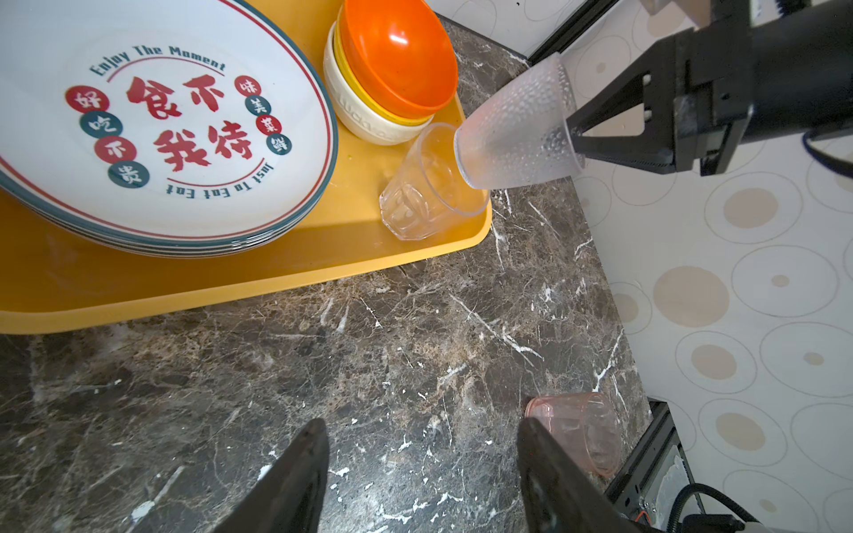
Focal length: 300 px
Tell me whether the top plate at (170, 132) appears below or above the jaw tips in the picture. Above.
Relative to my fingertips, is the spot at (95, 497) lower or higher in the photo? Lower.
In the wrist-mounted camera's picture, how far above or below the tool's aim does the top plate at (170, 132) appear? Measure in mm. Up by 73 millimetres.
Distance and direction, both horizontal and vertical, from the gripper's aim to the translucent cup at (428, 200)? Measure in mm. Right by 8 millimetres and up by 21 millimetres.
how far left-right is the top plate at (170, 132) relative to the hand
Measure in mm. Left by 168 millimetres.
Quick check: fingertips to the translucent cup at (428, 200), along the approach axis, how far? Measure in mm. Approx. 189 millimetres.
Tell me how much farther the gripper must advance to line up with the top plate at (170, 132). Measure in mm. Approx. 160 millimetres.
